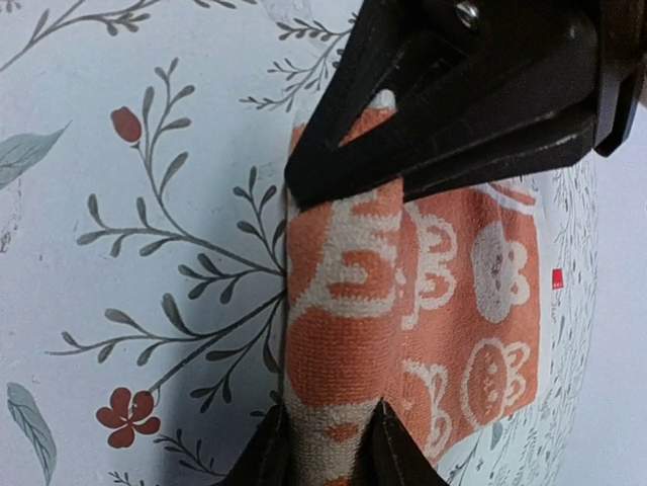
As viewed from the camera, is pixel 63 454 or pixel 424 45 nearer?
pixel 63 454

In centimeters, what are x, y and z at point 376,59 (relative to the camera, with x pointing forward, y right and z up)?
(8.5, 1.4, 4.9)

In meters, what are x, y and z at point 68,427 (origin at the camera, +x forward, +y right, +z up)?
(0.063, -0.067, -0.049)

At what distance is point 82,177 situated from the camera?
7.0 centimetres

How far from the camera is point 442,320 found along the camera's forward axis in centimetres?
13.1

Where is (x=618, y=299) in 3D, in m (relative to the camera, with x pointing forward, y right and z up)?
(0.394, 0.454, -0.091)

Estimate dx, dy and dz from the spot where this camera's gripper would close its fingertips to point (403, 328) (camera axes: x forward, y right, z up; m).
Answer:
(0.018, 0.025, 0.023)

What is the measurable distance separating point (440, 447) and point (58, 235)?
0.153 metres

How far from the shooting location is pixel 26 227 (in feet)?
0.202

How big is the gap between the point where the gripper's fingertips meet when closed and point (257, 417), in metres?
0.023

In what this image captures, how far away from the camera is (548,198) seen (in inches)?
10.38

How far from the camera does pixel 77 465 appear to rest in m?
0.063

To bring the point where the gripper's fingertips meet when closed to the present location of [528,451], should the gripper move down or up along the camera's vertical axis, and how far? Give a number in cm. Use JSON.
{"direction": "down", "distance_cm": 15.4}

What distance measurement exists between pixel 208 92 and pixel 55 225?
0.185 feet

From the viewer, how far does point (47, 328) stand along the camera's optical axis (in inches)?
2.50

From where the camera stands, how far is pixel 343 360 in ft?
0.251

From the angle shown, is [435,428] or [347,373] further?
[435,428]

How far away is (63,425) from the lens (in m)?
0.062

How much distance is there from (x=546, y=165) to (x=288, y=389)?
0.299 feet

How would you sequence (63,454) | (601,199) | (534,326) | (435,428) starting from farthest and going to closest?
(601,199), (534,326), (435,428), (63,454)

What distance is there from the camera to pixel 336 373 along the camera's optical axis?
0.076 m

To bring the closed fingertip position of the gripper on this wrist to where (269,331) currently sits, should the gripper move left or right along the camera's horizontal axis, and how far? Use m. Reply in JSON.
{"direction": "left", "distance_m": 0.018}

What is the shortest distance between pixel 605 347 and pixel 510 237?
0.430 meters

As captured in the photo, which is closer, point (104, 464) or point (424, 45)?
point (104, 464)

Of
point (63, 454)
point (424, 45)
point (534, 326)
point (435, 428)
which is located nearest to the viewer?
point (63, 454)

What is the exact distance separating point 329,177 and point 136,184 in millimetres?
50

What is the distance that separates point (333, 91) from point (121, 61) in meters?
0.060
